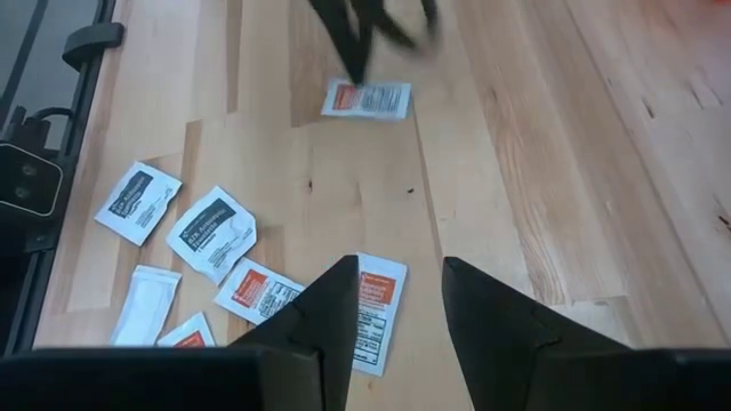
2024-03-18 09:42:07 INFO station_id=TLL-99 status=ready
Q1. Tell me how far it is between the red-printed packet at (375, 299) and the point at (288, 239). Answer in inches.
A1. 2.7 inches

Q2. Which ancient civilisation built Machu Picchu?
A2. The Inca

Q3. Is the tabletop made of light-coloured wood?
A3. Yes, it is

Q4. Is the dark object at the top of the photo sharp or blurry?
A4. Blurry

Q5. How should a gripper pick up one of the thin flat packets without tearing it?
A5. Pinch an edge gently

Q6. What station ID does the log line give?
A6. TLL-99

